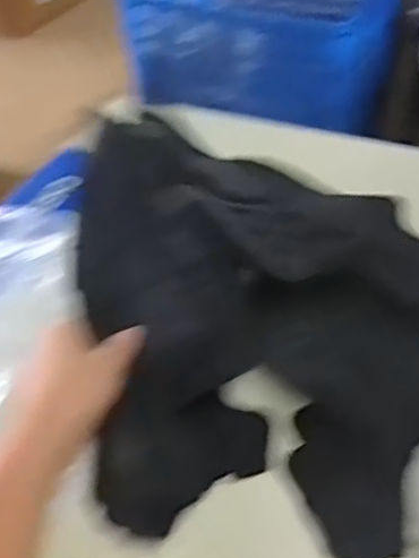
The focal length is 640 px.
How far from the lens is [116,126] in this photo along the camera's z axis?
0.514 metres

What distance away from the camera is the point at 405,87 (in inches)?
68.06

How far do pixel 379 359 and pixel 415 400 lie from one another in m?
0.036

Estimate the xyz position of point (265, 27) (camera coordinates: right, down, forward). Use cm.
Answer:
(13.9, -62.1, 154.7)

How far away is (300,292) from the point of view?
1.579ft

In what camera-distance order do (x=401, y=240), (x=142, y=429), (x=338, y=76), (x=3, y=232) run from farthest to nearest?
1. (x=338, y=76)
2. (x=3, y=232)
3. (x=401, y=240)
4. (x=142, y=429)

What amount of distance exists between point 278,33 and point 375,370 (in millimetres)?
1298

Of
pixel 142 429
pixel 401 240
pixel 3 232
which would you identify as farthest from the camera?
pixel 3 232

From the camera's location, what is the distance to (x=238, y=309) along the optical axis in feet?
1.588

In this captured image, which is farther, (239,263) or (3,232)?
(3,232)

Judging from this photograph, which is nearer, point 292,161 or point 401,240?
point 401,240

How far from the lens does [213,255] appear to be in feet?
1.669

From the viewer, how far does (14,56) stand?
96.81 inches

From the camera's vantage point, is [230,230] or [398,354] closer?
[398,354]

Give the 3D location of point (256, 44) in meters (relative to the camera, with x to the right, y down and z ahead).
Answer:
(0.119, -0.591, 1.582)

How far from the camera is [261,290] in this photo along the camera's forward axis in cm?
48.9

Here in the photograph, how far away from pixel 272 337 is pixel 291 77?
50.00 inches

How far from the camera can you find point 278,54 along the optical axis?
5.173 ft

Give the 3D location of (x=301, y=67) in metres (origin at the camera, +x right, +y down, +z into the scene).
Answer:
(0.231, -0.530, 1.573)

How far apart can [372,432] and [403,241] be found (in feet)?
0.491

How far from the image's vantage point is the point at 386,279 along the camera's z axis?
0.465m

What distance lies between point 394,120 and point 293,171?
1326 millimetres

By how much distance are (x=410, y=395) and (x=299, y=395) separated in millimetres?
73
